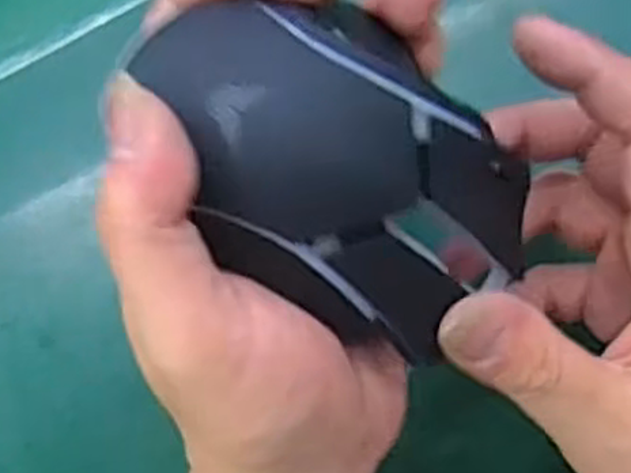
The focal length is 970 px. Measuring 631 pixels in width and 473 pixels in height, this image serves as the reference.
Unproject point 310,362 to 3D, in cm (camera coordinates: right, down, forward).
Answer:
(-0.1, 3.2, 24.0)

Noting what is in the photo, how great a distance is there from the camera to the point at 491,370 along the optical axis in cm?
25.4

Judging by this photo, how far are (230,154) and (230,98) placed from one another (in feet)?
0.04

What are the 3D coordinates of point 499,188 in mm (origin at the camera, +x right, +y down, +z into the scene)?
(49, -12, 269)

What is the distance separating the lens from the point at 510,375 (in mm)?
253

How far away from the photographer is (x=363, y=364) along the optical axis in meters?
0.27

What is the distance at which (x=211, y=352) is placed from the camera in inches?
8.81

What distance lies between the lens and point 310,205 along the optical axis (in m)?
0.23

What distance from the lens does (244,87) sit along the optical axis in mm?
227

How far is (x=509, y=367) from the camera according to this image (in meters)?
0.25

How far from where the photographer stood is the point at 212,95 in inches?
8.85

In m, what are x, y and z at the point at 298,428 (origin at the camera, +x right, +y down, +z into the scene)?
(-0.004, 0.048, 0.238)

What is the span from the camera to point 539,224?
31.9cm
